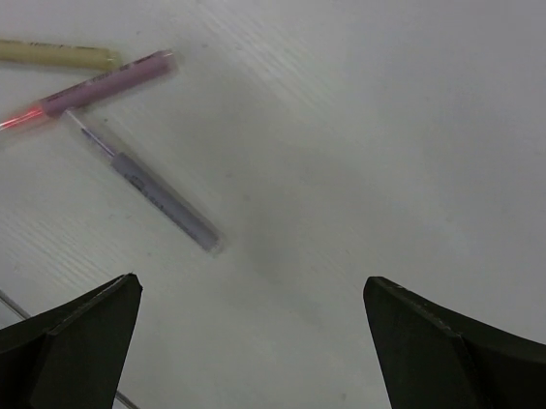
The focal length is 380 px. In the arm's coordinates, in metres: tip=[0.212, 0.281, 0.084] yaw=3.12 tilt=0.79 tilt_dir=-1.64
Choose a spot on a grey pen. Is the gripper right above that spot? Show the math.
Grey pen: pixel (176, 210)
Where the gripper would land: (245, 255)
Offset right in the image ≈ -0.042 m
Offset up in the image ≈ 0.028 m
Image right, in the arm's axes = (cos(yaw), sin(yaw)) = (cos(3.12), sin(3.12)) = (-1.000, 0.022)
Image up, in the arm's axes = (-sin(yaw), cos(yaw)) = (-0.022, -1.000)
Move = offset right × image right + offset up × image up = -0.042 × (-1.000, 0.022) + 0.028 × (-0.022, -1.000) = (0.041, -0.029) m
Target = tip + move = (0.212, 0.281) + (0.041, -0.029) = (0.253, 0.252) m
Distance to move = √(0.041² + (-0.029)²) = 0.050 m
Lined up (within 0.02 m)? 0.050 ≥ 0.02, so no
